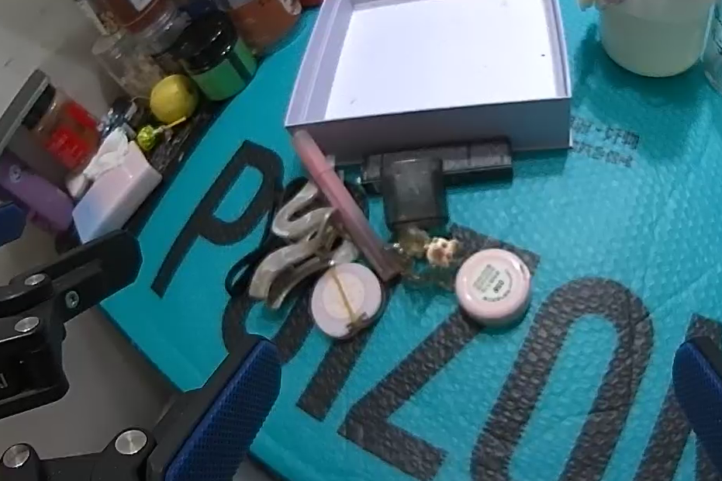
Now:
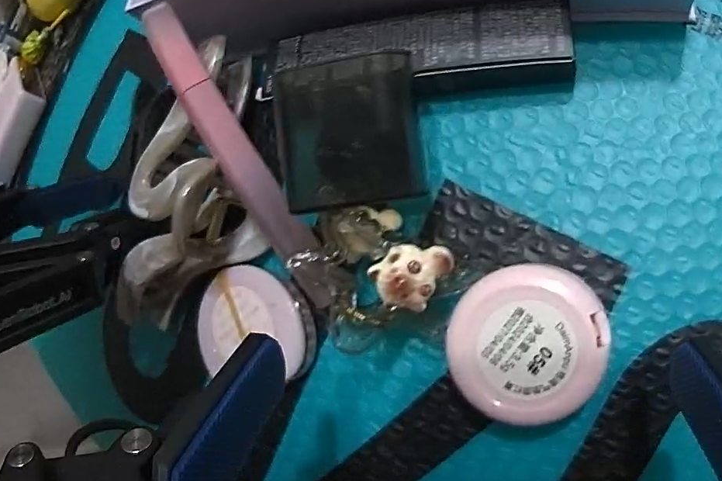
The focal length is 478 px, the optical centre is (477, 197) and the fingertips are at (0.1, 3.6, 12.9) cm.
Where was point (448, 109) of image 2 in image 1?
[454, 190]
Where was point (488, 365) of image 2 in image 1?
[476, 289]
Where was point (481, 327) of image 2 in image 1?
[472, 273]
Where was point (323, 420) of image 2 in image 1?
[384, 344]
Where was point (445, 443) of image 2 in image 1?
[453, 348]
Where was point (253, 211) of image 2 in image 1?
[354, 235]
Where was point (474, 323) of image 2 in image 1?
[468, 273]
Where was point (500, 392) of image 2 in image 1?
[481, 301]
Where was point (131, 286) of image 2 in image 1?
[267, 273]
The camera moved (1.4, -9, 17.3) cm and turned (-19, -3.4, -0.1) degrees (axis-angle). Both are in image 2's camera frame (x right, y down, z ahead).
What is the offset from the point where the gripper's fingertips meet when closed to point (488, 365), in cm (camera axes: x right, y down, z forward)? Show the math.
In image 1: (476, 289)
Lens distortion: small
With the camera's turn undone = (476, 289) rotated by (19, 3.4, 0.1) degrees = (505, 129)
Parallax in y = 129 − 365 = -236 px
Pixels from centre = 129 − 197 = -68 px
Depth = (focal length × move down − pixels from centre × move ahead) / parallax = (478 × (-9) − (-68) × 17.3) / (-236) = (-4302 − (-1176.4)) / (-236) = -3125.6 / (-236) = 13.2 cm
Right of the camera ≈ 0.3 cm
Down from the camera ≈ 4.8 cm
From the fingertips = (right, down, depth) − fingertips = (0.3, 4.8, 13.2) − (0.1, 3.6, 12.9) = (0.2, 1.2, 0.3) cm
If I closed now, would that point be between the fingertips? maybe
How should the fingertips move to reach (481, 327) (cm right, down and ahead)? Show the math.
In image 1: (472, 273)
Lens distortion: small
With the camera's turn undone = (472, 273) rotated by (19, 3.4, 0.1) degrees = (501, 113)
Parallax in y = 113 − 327 = -214 px
Pixels from centre = 113 − 197 = -84 px
Depth = (focal length × move down − pixels from centre × move ahead) / parallax = (478 × (-9) − (-84) × 17.3) / (-214) = (-4302 − (-1453.2)) / (-214) = -2848.8 / (-214) = 13.3 cm
Right of the camera = (x − centre x) × depth / focal length = (481 − 477) × 13.3 / 478 = 0.1 cm
Down from the camera = (y − centre y) × depth / focal length = (327 − 197) × 13.3 / 478 = 3.6 cm
From the fingertips = (right, down, depth) − fingertips = (0.1, 3.6, 13.3) − (0.1, 3.6, 12.9) = (0.0, 0.0, 0.4) cm
If I closed now, would that point be between the fingertips? yes
